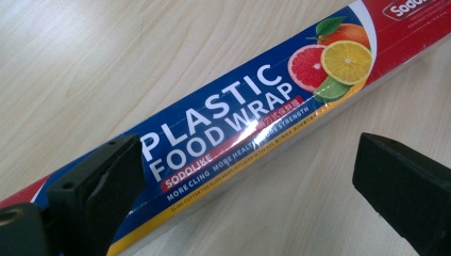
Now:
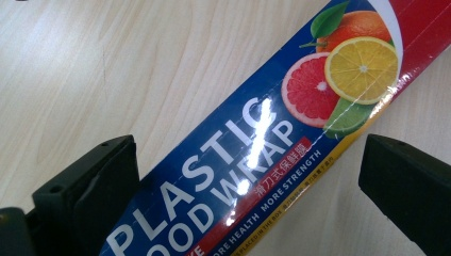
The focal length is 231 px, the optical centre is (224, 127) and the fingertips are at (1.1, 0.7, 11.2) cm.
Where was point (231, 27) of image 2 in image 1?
[252, 25]
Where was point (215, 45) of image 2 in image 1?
[237, 35]
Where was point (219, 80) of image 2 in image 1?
[235, 61]
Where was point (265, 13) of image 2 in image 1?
[281, 21]
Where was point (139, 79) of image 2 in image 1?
[169, 48]
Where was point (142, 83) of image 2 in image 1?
[170, 52]
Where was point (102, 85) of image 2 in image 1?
[136, 46]
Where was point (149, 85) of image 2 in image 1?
[176, 55]
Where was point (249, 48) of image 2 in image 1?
[263, 44]
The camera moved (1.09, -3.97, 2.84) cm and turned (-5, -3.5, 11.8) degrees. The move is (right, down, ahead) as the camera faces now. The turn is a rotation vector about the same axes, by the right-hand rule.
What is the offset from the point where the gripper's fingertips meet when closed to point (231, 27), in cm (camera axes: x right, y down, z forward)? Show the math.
In image 1: (252, 25)
Lens distortion: small
With the camera's turn undone = (252, 25) rotated by (5, 3.5, -11.8) degrees = (243, -6)
Parallax in y = -6 - 27 = -33 px
Pixels from centre = -6 - 127 = -133 px
Depth = (focal length × move down - pixels from centre × move ahead) / parallax = (231 × (-3.97) - (-133) × 2.84) / (-33) = (-917.07 - (-377.72)) / (-33) = -539.35 / (-33) = 16.3 cm
Right of the camera = (x - centre x) × depth / focal length = (231 - 224) × 16.3 / 231 = 0.5 cm
Down from the camera = (y - centre y) × depth / focal length = (27 - 127) × 16.3 / 231 = -7.1 cm
Offset = (right, down, depth) - fingertips = (0.5, -7.1, 16.3) - (1.1, 0.7, 11.2) = (-0.6, -7.8, 5.1) cm
Between the fingers? no
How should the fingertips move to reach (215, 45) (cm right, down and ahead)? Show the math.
In image 1: (237, 35)
Lens distortion: small
With the camera's turn undone = (237, 35) rotated by (5, 3.5, -11.8) degrees = (230, 8)
Parallax in y = 8 - 45 = -37 px
Pixels from centre = 8 - 127 = -119 px
Depth = (focal length × move down - pixels from centre × move ahead) / parallax = (231 × (-3.97) - (-119) × 2.84) / (-37) = (-917.07 - (-337.96)) / (-37) = -579.11 / (-37) = 15.7 cm
Right of the camera = (x - centre x) × depth / focal length = (215 - 224) × 15.7 / 231 = -0.6 cm
Down from the camera = (y - centre y) × depth / focal length = (45 - 127) × 15.7 / 231 = -5.6 cm
Offset = (right, down, depth) - fingertips = (-0.6, -5.6, 15.7) - (1.1, 0.7, 11.2) = (-1.7, -6.3, 4.5) cm
Between the fingers? no
